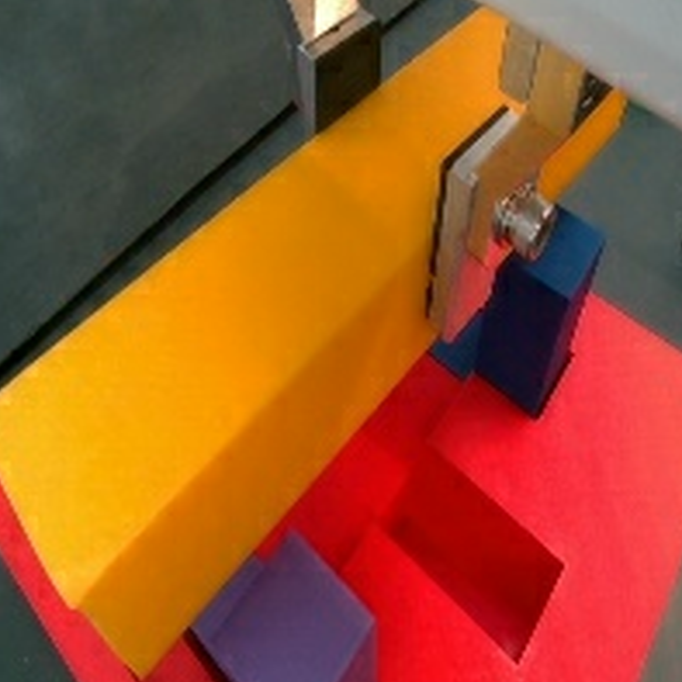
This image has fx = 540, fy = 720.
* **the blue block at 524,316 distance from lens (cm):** 19.7
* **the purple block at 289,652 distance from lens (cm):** 13.4
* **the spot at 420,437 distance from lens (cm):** 23.2
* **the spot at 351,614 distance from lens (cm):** 13.7
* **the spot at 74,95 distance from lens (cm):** 33.8
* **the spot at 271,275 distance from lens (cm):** 11.3
